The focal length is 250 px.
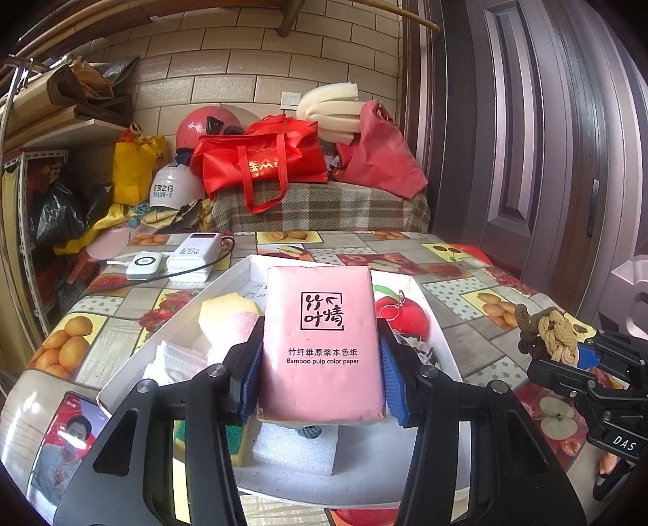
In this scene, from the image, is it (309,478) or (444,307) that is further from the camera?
(444,307)

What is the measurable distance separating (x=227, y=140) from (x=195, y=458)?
0.767 meters

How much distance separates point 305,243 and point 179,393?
52.5 centimetres

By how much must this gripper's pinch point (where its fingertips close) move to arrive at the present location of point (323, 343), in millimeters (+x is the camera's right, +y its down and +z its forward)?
(1, -4, -36)

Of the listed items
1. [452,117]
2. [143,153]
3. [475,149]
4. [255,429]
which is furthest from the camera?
[475,149]

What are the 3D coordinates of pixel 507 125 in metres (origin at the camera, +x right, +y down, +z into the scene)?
(0.696, -0.520, 0.622)

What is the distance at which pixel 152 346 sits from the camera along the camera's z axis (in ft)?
0.541

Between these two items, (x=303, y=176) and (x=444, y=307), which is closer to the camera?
(x=444, y=307)

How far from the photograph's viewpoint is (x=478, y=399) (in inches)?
2.49

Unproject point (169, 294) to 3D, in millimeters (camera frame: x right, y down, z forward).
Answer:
(-217, 43, 310)

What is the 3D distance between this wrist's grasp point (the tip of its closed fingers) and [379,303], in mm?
146

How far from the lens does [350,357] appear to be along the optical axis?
92 millimetres

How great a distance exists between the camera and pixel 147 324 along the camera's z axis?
240mm

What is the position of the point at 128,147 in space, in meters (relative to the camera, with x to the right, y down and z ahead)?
(-0.615, -0.376, 0.555)

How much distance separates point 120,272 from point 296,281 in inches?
16.01

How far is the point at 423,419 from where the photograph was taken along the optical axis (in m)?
0.061

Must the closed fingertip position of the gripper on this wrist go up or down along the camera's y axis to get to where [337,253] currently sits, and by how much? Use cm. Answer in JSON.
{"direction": "up", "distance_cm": 5.8}

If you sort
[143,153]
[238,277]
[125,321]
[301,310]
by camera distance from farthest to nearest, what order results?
[143,153]
[238,277]
[125,321]
[301,310]

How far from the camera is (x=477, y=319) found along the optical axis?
322 mm

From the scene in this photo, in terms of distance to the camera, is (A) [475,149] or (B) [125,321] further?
(A) [475,149]

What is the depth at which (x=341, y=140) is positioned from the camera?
83.7 centimetres

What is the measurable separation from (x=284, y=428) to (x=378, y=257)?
1.460 ft

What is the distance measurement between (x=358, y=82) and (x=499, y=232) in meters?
0.906

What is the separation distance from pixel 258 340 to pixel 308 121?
2.555 ft

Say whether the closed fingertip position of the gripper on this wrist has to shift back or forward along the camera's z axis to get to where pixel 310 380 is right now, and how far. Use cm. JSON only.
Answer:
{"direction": "back", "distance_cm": 4.3}

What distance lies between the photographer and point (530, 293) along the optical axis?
392 millimetres

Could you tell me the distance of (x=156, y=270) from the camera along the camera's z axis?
1.127 feet
